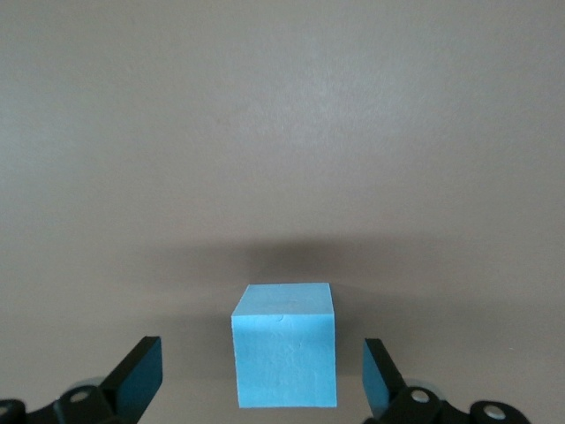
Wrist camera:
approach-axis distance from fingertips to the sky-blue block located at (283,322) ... 2 centimeters
